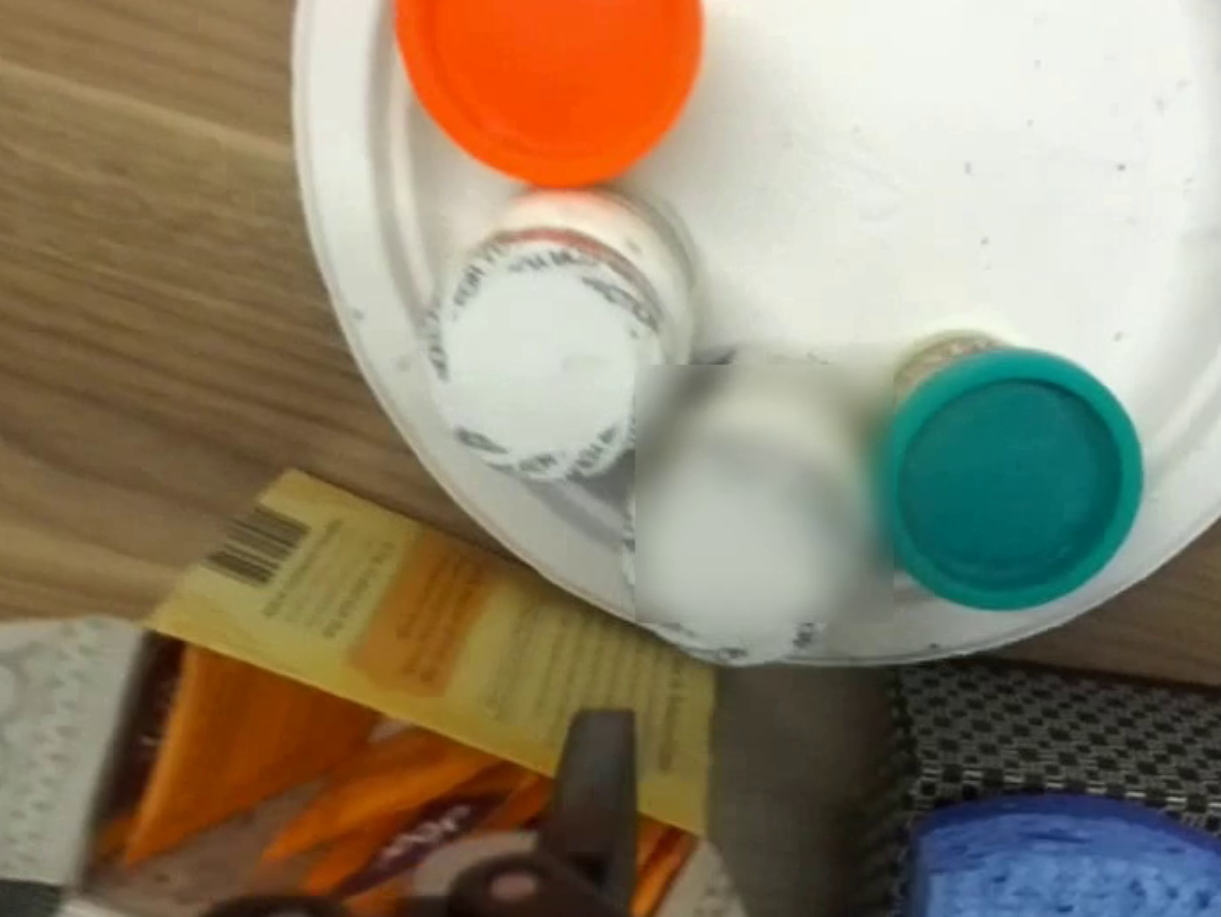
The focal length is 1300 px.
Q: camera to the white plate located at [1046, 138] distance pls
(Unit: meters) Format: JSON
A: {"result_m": 0.272}
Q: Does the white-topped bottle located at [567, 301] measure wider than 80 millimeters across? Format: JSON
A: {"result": false}
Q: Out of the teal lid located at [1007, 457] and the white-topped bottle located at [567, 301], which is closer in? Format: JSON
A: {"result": "white-topped bottle"}
